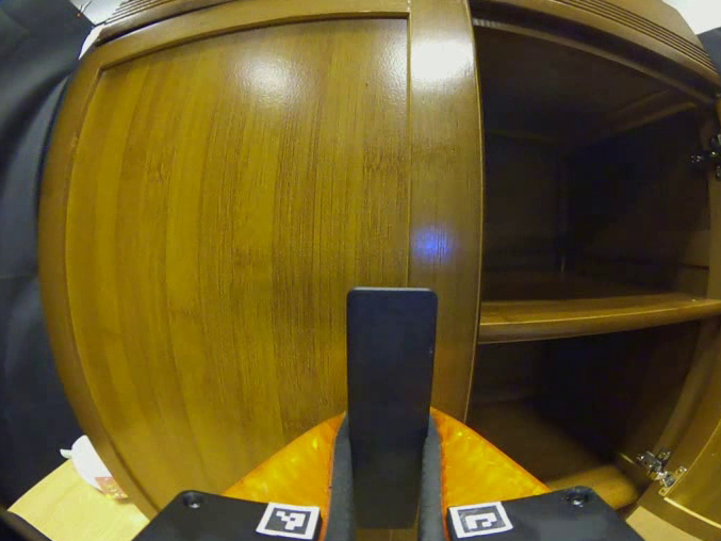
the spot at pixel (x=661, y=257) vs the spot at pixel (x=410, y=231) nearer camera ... The spot at pixel (x=410, y=231)
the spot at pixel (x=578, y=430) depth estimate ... 37.5 centimetres
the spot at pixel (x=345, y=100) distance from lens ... 14.8 centimetres
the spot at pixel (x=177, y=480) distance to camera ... 18.2 centimetres
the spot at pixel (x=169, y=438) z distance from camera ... 17.7 centimetres
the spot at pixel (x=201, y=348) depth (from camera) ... 16.7 centimetres
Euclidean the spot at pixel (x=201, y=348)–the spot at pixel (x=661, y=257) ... 43.6 centimetres
